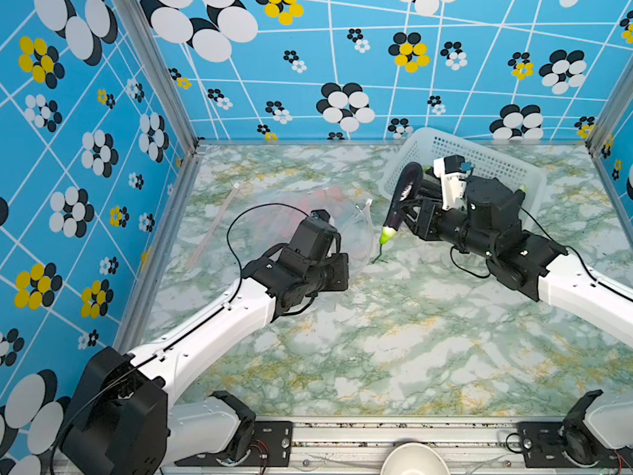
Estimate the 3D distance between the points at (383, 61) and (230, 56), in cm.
38.3
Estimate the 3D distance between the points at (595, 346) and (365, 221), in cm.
53.5
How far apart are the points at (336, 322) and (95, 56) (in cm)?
73.2
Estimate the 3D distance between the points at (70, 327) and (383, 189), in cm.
67.4
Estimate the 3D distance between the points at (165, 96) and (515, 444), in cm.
111.2
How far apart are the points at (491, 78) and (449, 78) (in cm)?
11.6
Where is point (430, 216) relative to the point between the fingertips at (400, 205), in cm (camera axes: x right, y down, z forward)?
3.9, 1.2, -10.2
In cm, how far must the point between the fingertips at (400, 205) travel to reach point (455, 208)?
11.1
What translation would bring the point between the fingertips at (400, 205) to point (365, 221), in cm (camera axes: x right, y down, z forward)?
-6.5, 4.0, 10.4
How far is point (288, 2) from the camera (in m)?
0.950
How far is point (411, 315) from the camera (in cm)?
90.6
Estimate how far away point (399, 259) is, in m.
0.993
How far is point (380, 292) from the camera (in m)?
0.941
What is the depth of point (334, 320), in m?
0.902
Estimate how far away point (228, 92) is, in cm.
114.2
